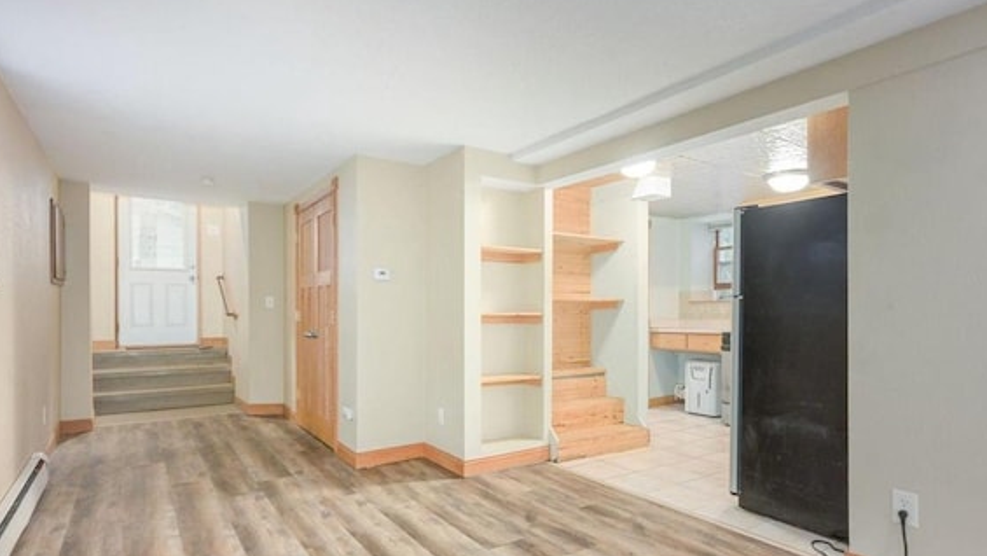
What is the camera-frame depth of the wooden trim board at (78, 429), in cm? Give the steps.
Edge pixels: (58, 430), (93, 428)
Real span across the line of sight: about 32.2 cm
Span in the image = sqrt((93 - 58)^2 + (430 - 428)^2) = 35 px
Focal length: about 540 px
Distance from the camera = focal length * real span / span in the image = 540 * 32.2 / 35 = 496.8 cm
